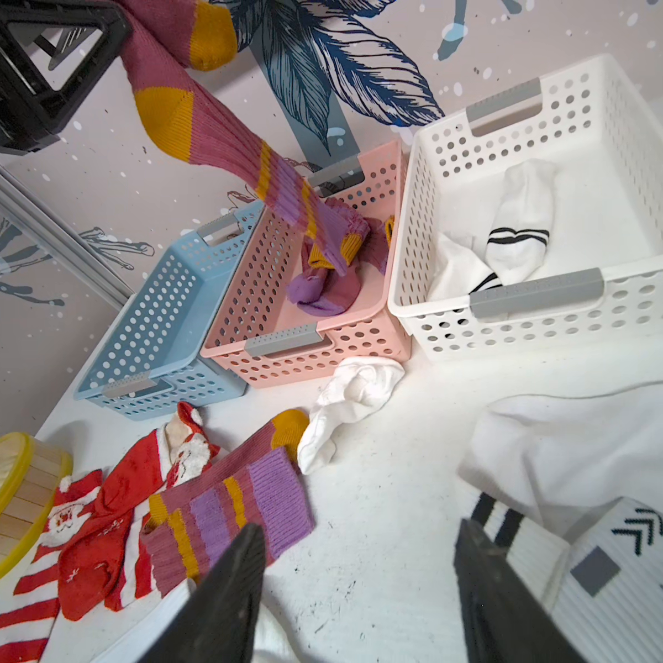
- In a nearest-first ordering of the matching socks located at (330, 288) and the loose white socks located at (628, 448) by distance from the camera, would placing the loose white socks located at (628, 448) first be wrong or correct?
Options: wrong | correct
- correct
- Suppose this picture is shown in an ordinary, unmirrored preview. Does the loose white socks located at (628, 448) appear on the right or left side of the matching socks located at (330, 288)?
Options: right | left
- right
- To stop the matching socks located at (330, 288) from being pushed sideways into the loose white socks located at (628, 448), which side of the matching socks located at (330, 288) should a stopper go on, right or left, as the camera sees it?
Options: right | left
- right
- Which of the loose white socks located at (628, 448) or the matching socks located at (330, 288) could the wrist camera touch with a shorter straight move?
Options: the matching socks | the loose white socks
- the loose white socks
